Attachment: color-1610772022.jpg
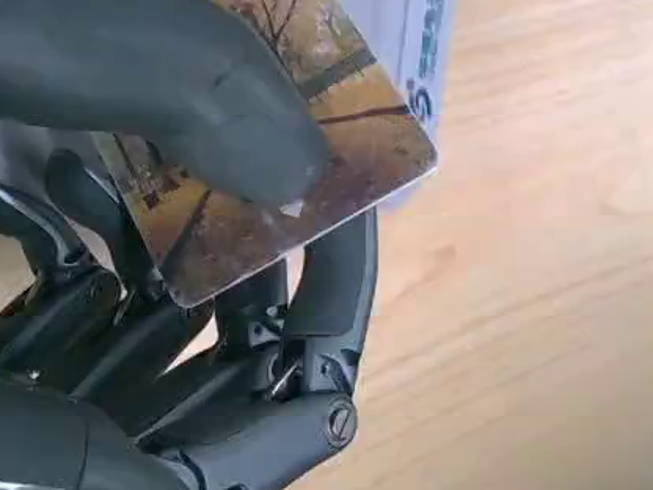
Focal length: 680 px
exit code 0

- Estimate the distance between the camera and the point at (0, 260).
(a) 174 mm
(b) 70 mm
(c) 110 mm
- a
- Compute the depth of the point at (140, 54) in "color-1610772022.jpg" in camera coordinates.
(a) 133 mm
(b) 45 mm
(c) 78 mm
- c
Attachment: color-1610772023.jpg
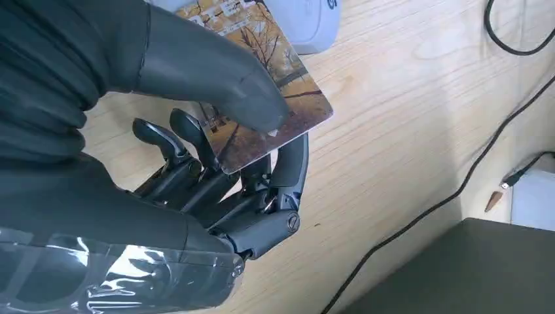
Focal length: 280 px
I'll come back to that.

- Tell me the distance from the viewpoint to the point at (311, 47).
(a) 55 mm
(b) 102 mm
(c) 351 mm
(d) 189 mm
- d
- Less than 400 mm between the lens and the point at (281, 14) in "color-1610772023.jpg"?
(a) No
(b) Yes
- b
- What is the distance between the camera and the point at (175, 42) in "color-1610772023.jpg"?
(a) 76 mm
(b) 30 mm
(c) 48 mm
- a
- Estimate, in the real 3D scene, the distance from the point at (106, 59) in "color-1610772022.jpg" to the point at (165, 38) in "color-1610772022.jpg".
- 7 mm.
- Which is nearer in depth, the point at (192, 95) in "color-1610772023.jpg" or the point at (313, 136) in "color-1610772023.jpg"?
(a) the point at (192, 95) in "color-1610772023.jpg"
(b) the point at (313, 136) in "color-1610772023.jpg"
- a
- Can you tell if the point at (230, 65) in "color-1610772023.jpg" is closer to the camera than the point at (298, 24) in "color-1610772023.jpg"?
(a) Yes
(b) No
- a
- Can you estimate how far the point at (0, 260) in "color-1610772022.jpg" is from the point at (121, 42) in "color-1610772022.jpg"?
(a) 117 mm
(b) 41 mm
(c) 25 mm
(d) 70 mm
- a
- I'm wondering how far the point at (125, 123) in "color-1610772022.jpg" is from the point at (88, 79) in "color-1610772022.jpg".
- 6 mm.
